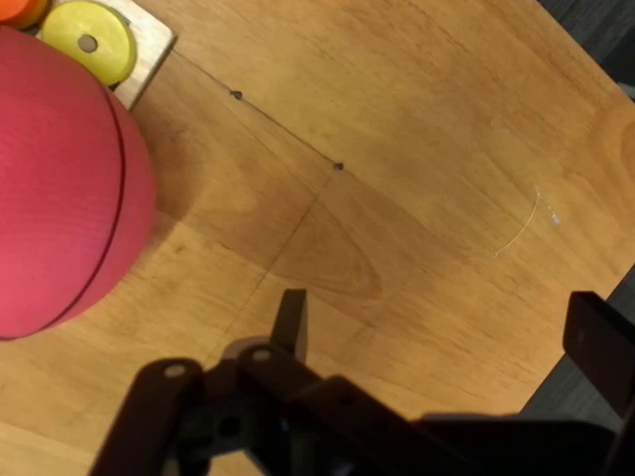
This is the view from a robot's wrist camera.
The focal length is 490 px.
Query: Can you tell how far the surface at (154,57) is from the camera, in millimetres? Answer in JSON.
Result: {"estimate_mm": 236}
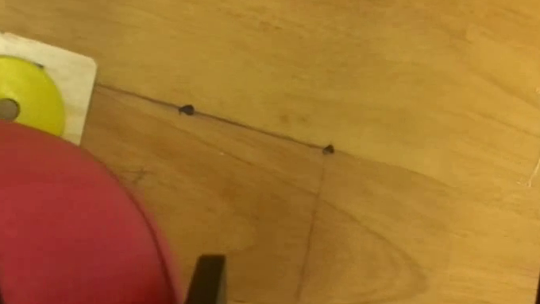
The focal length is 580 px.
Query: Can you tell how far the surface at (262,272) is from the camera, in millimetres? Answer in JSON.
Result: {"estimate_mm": 254}
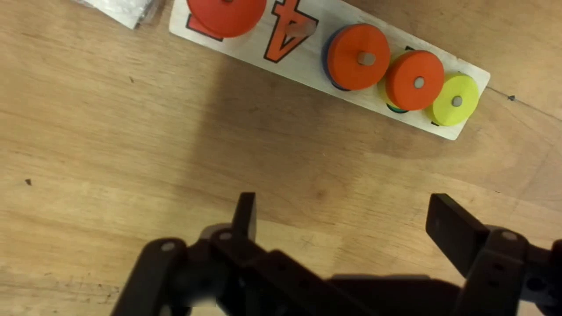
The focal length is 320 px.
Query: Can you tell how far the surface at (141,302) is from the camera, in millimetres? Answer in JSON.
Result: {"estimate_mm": 84}
